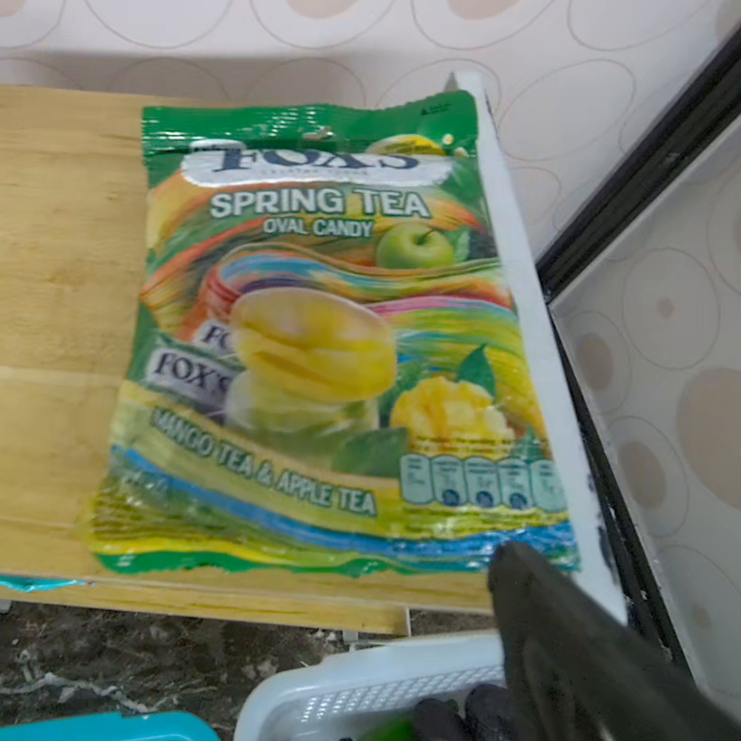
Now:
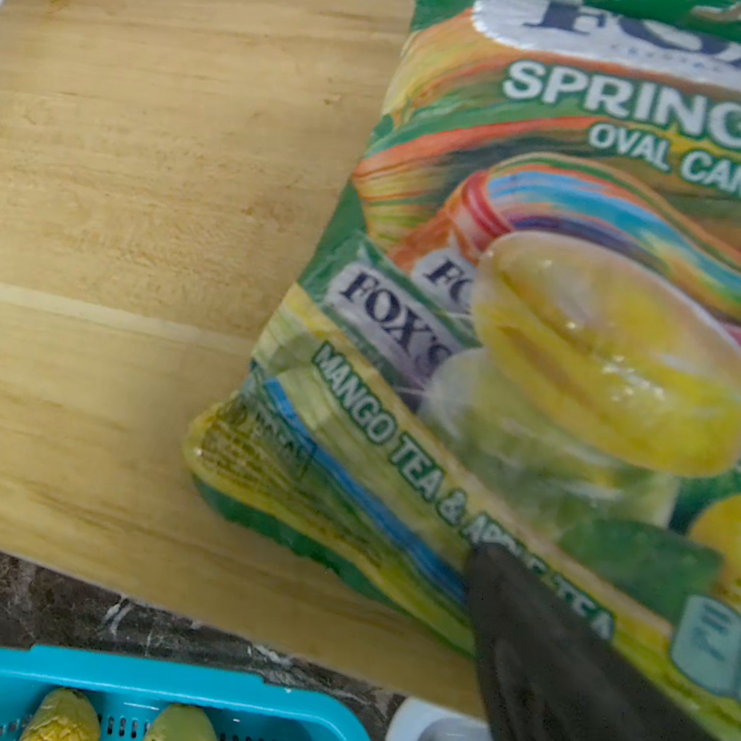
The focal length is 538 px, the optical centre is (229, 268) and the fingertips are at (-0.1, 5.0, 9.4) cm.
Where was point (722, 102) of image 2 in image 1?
[321, 189]
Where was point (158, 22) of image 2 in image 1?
out of view
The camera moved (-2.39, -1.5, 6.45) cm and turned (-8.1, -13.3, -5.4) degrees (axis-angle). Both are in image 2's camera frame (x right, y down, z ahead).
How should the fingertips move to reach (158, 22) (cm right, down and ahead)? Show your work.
Same point in image 1: out of view, so can't triangulate
Estimated depth ≈ 18.9 cm
Right of the camera ≈ -2.5 cm
Down from the camera ≈ -8.1 cm
From the fingertips = (right, down, depth) − fingertips = (-2.5, -8.1, 18.9) − (-0.1, 5.0, 9.4) = (-2.4, -13.1, 9.5) cm
If I closed now, would that point be between the fingertips? no
